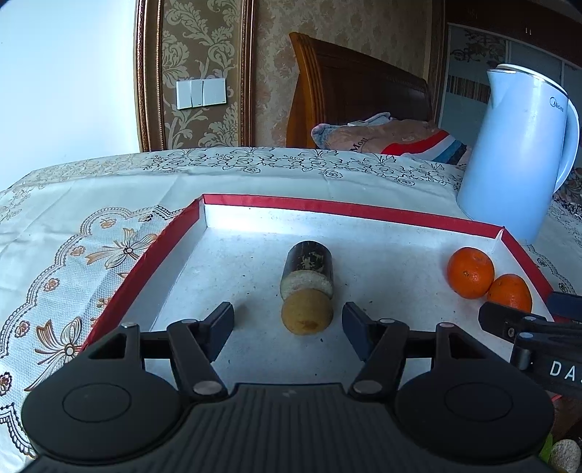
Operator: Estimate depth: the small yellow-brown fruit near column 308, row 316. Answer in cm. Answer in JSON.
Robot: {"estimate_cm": 15.1}
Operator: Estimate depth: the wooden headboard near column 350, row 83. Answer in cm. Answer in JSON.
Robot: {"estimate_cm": 117.0}
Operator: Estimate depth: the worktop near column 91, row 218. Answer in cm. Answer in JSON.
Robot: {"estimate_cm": 26.4}
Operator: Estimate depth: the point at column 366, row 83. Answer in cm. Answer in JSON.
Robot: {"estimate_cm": 127.8}
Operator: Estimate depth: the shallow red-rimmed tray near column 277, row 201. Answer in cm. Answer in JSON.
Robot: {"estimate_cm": 24.2}
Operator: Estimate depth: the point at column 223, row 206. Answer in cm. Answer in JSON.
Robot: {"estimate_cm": 24.3}
